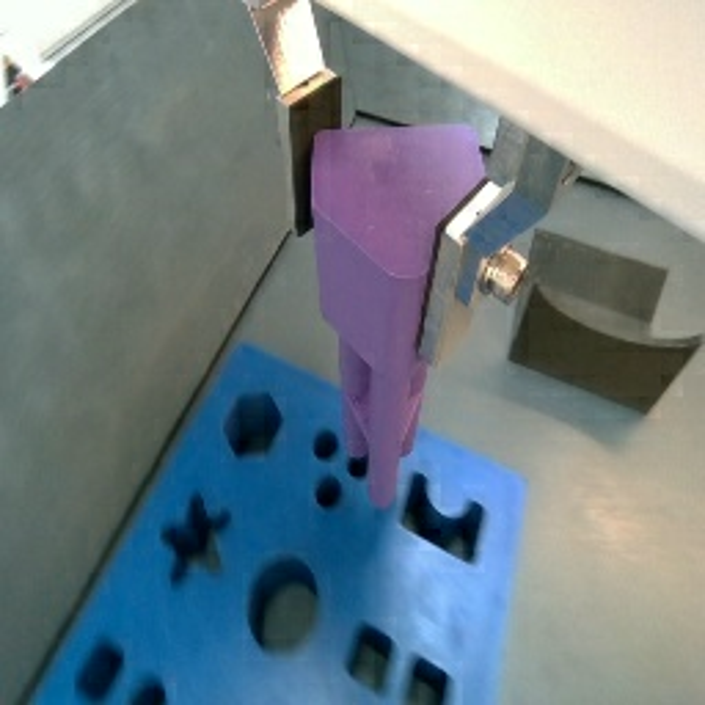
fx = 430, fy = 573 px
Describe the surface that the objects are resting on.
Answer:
A smooth grey surface beside a grey wall
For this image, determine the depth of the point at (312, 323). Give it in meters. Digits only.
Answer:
0.422
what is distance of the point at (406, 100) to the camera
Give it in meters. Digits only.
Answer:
0.565
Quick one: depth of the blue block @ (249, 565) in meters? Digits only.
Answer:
0.268
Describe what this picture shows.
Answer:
A robot gripper holds a purple pronged piece above a blue board with variously shaped holes, with a dark curved piece lying nearby on a grey surface.
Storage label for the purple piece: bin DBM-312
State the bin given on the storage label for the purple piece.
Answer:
Bin DBM-312
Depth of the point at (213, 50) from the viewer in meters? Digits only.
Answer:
0.427
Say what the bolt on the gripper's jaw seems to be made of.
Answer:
The bolt seems to be made of shiny metal.
